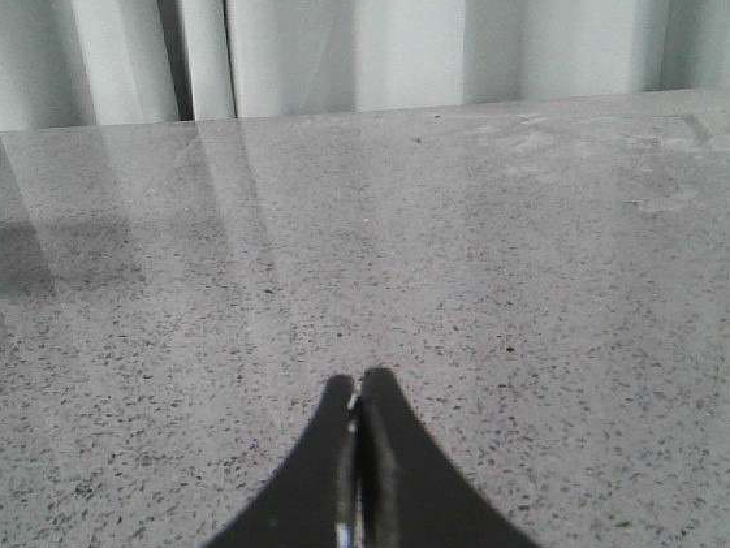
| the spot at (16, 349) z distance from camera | 30 cm |
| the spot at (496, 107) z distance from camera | 62 cm |
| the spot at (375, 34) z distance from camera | 62 cm |
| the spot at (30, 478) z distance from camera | 23 cm |
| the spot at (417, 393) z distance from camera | 25 cm |
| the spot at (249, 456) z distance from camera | 23 cm |
